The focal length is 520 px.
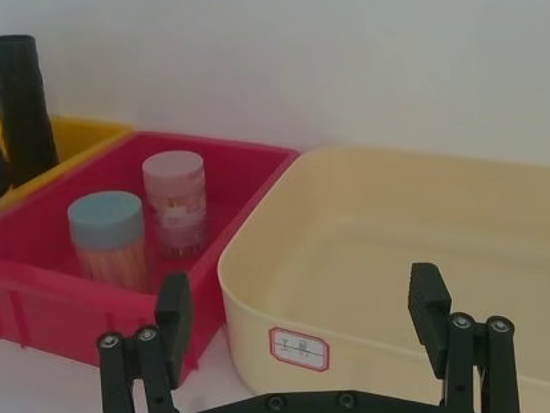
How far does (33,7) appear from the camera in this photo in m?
0.528

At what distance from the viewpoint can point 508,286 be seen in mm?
401

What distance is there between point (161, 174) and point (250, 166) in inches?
4.27

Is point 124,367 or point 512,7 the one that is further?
point 512,7

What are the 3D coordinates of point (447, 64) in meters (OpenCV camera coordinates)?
(0.141, -0.117, 0.419)

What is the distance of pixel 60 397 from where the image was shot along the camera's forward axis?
1.035ft

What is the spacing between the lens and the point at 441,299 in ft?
0.516

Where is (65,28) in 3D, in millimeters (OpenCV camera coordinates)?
(-215, -183, 527)

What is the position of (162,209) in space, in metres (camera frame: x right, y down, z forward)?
(-0.089, 0.002, 0.419)

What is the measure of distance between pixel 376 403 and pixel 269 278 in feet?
0.924

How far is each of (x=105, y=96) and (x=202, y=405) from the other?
0.361 meters

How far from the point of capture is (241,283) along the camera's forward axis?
1.125ft

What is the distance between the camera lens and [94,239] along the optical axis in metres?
0.341

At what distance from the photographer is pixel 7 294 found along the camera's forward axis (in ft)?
1.064

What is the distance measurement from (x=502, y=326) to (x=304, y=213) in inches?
12.25

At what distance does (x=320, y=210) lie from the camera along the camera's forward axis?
0.475 metres

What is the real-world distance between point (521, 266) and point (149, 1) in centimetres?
40.4

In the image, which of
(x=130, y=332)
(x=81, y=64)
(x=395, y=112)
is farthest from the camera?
(x=81, y=64)

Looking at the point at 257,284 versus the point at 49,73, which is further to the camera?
the point at 49,73

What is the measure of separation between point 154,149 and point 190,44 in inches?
4.30

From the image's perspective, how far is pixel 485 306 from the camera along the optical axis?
0.383m

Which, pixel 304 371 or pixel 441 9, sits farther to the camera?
pixel 441 9

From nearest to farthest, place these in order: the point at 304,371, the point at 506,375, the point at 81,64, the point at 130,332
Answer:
the point at 506,375
the point at 304,371
the point at 130,332
the point at 81,64
